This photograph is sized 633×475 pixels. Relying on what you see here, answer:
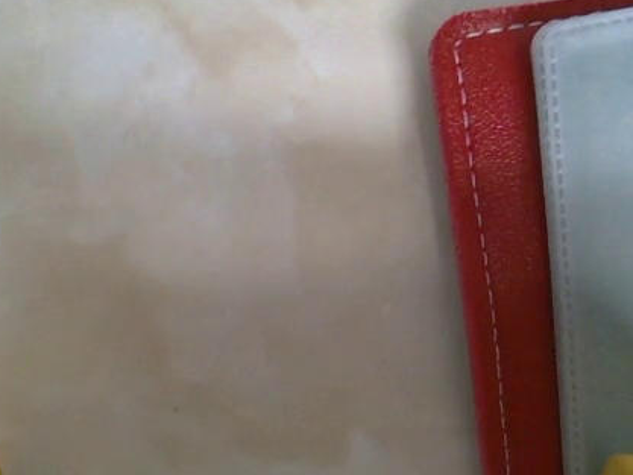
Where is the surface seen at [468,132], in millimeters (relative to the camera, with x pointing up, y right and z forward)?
(15, 22, 89)

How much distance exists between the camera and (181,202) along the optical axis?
93 mm

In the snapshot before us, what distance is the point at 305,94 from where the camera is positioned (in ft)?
0.303

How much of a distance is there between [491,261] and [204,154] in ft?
0.154

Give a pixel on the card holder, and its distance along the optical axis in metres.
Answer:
(497, 273), 0.093 metres

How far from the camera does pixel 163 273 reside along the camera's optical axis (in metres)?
0.094

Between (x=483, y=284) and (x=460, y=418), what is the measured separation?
24 mm

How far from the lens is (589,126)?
0.088m

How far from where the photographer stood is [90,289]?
0.308ft

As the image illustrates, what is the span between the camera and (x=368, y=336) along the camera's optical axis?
0.097 metres

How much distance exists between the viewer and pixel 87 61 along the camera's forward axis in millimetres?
90

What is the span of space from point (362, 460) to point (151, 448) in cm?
3.5

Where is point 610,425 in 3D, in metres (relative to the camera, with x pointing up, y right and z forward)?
(-0.030, 0.047, 0.095)

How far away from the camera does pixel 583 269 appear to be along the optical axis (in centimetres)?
9.1

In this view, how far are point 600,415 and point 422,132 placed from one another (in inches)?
2.08
